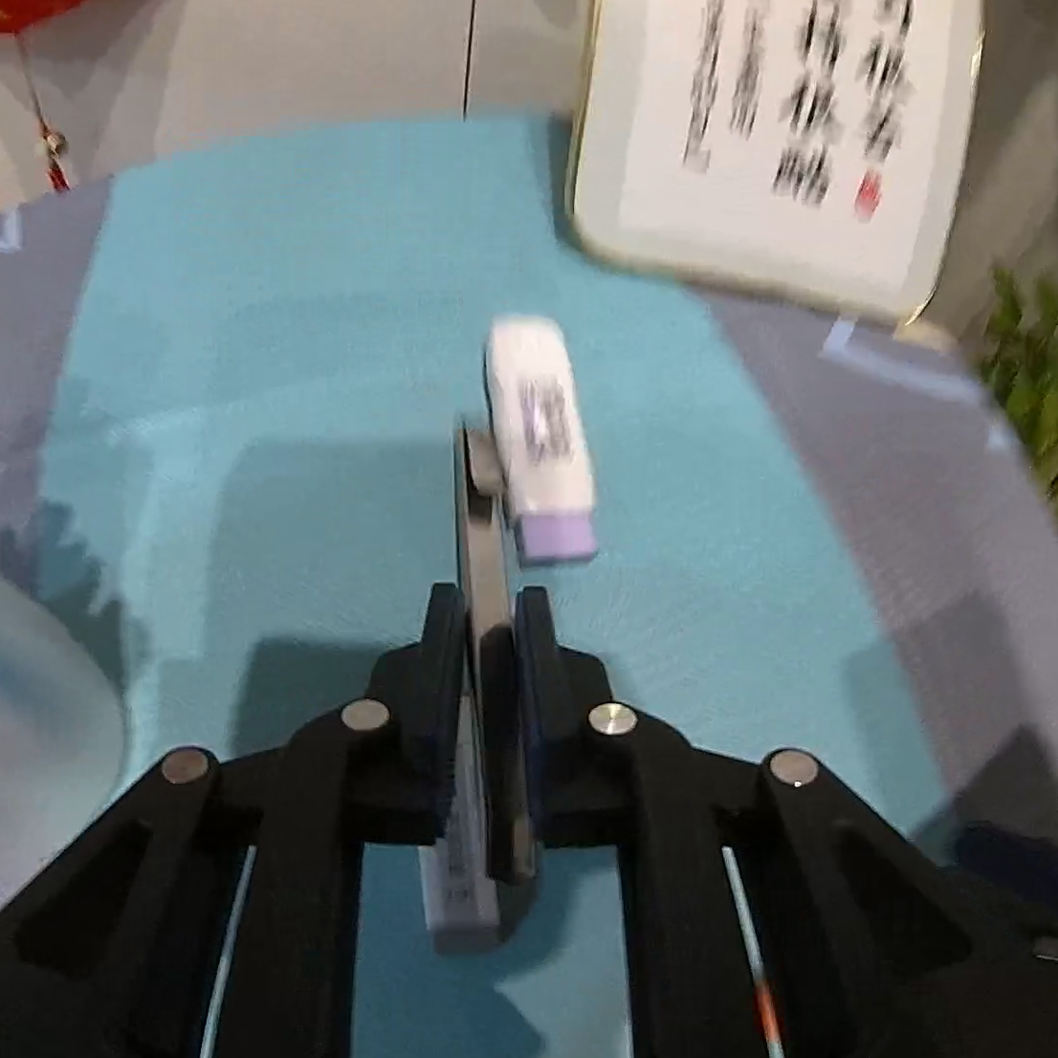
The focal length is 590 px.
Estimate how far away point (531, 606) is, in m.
0.111
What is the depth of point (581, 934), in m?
0.104
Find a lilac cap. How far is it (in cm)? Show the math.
Position in the image: (558, 537)
Opposite edges: (516, 540), (594, 535)
Apparent span = √((594 - 516)² + (540 - 535)²) = 78 px
Real span ≈ 2.1 cm
Distance from the camera = focal length × real span / apparent span = 590 × 2.1 / 78 = 15.9 cm
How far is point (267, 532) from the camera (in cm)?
15.4
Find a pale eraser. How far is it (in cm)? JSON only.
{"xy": [461, 885], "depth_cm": 10.2}
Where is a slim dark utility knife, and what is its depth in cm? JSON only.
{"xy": [482, 502], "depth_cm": 15.0}
